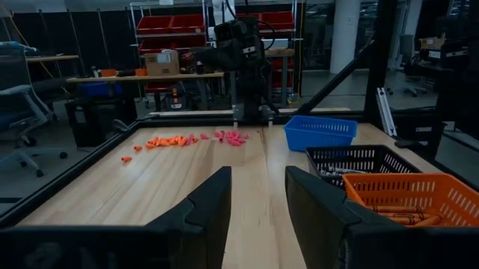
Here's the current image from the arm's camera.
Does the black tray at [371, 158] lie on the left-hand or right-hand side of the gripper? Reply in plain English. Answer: Relative to my fingers, the black tray at [371, 158] is on my right.
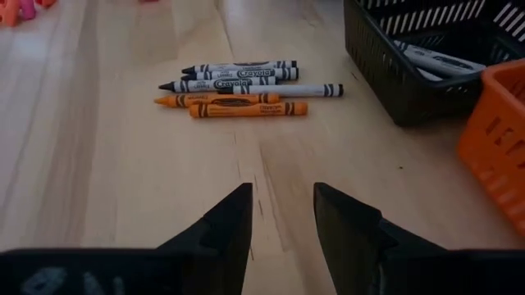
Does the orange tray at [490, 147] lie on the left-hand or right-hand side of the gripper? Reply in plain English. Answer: Relative to my fingers, the orange tray is on my right.
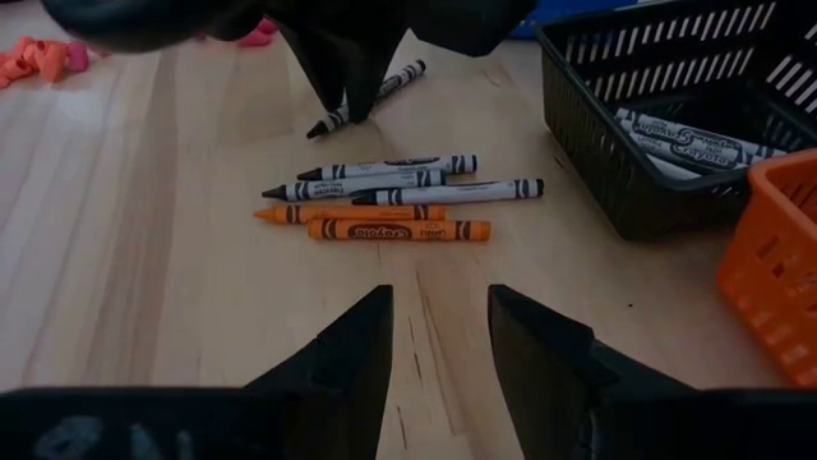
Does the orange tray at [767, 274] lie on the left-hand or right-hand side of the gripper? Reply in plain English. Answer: Relative to my fingers, the orange tray is on my right.
